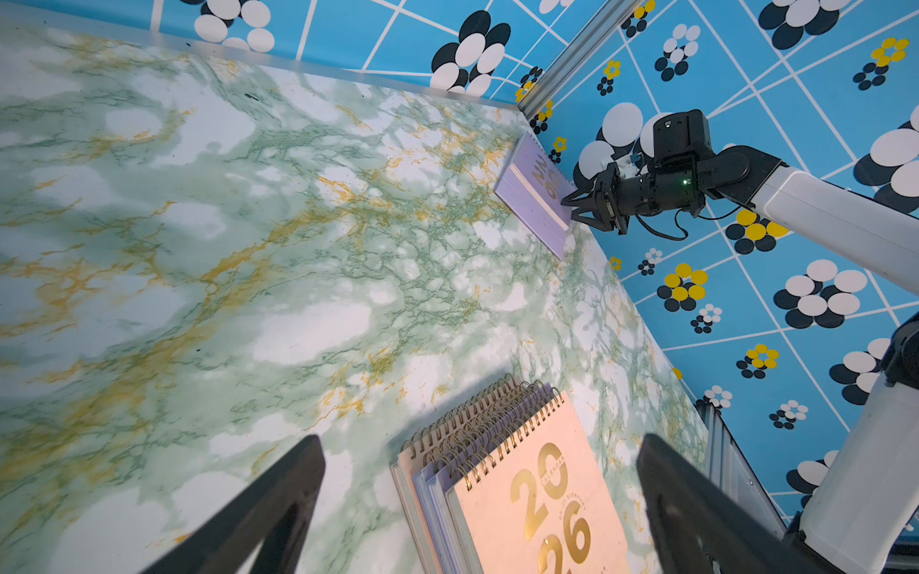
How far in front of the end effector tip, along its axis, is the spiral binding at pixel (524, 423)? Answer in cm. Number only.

12.1

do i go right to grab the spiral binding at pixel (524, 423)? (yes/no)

yes

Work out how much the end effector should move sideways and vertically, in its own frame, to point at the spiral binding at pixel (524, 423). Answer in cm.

4.2 to the right; 13.8 down

